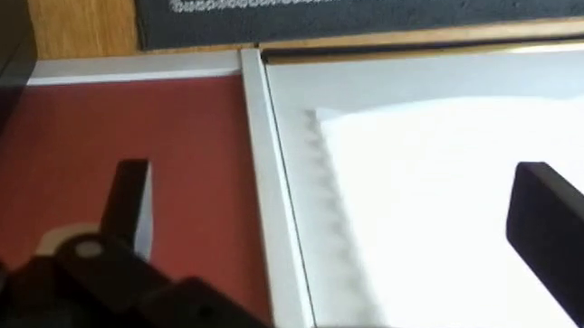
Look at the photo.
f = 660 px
Estimate how far from the lens the spot at column 282, row 58 is. 4.5 feet
Which one is deeper in the image, the spot at column 156, row 163 or the spot at column 348, row 61? the spot at column 348, row 61
In terms of depth, which comes first from the camera: the spot at column 356, row 226 or the spot at column 325, row 65? the spot at column 356, row 226
